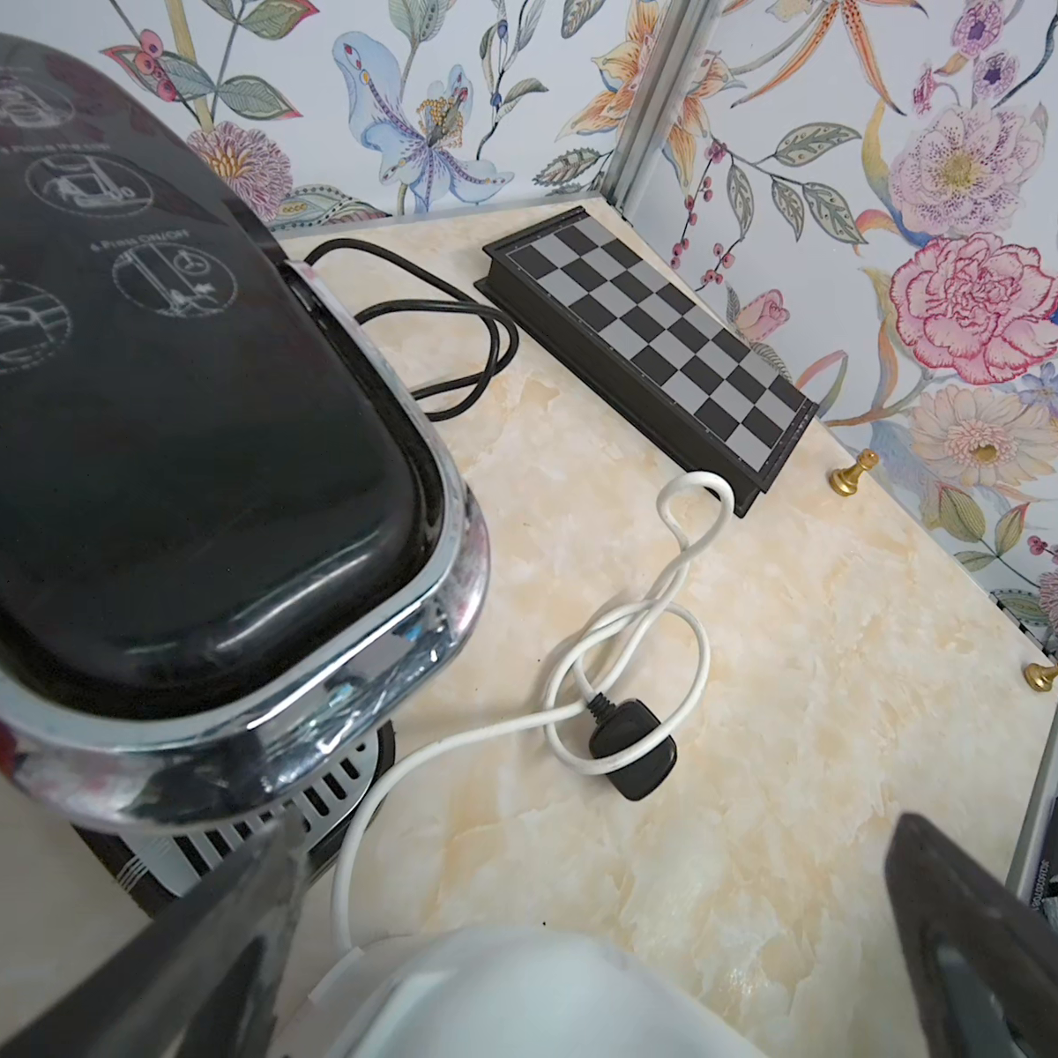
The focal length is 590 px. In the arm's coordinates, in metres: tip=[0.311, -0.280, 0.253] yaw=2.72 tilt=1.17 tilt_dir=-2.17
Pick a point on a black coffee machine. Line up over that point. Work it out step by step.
Black coffee machine: pixel (107, 465)
Spot straight below the gripper: (401, 957)
Error right in the image ≈ -0.091 m
Error up in the image ≈ 0.052 m
Image right, in the arm's axes = (cos(yaw), sin(yaw)) = (cos(2.72), sin(2.72)) = (-0.912, 0.409)
Image up, in the arm's axes = (-sin(yaw), cos(yaw)) = (-0.409, -0.912)
Move = error right × image right + error up × image up = -0.091 × (-0.912, 0.409) + 0.052 × (-0.409, -0.912) = (0.062, -0.085) m
Target = tip + move = (0.311, -0.280) + (0.062, -0.085) = (0.373, -0.365) m
Distance to move = √(0.062² + (-0.085)²) = 0.105 m
Already lined up (within 0.02 m)? 0.105 ≥ 0.02, so no
